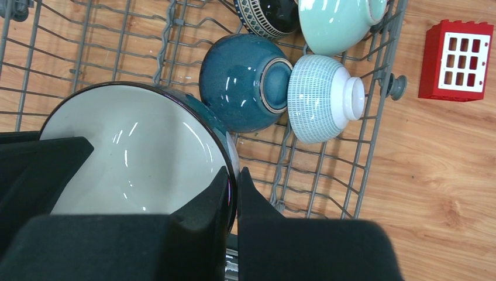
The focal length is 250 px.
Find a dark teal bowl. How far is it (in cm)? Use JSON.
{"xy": [247, 67], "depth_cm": 25.9}
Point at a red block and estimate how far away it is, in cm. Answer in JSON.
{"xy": [457, 50], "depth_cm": 32.2}
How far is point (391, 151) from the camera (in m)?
0.36
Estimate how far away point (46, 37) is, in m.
0.39
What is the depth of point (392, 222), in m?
0.37
